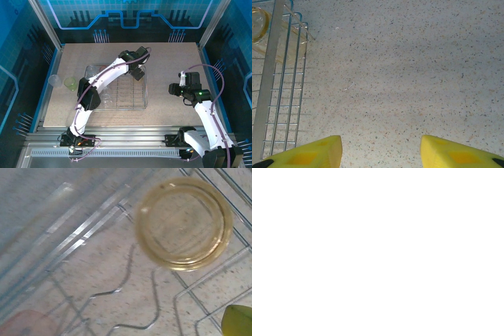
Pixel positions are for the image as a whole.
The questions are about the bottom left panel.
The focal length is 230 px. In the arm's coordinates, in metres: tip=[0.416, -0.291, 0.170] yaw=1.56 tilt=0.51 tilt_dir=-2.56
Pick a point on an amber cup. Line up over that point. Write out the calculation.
Amber cup: at (184, 224)
Spot straight below the gripper: (151, 256)
Offset right in the image ≈ 0.031 m
Offset up in the image ≈ 0.036 m
Image right, in the arm's axes = (cos(yaw), sin(yaw)) = (cos(1.56), sin(1.56)) = (0.011, 1.000)
Image up, in the arm's axes = (-sin(yaw), cos(yaw)) = (-1.000, 0.011)
Move = offset right * image right + offset up * image up = 0.031 * (0.011, 1.000) + 0.036 * (-1.000, 0.011) = (-0.036, 0.031) m
Target = tip + move = (0.416, -0.291) + (-0.036, 0.031) = (0.380, -0.260) m
Length of the move = sqrt((-0.036)^2 + 0.031^2) = 0.048 m
Lined up to begin with (within 0.02 m)? 0.048 >= 0.02, so no
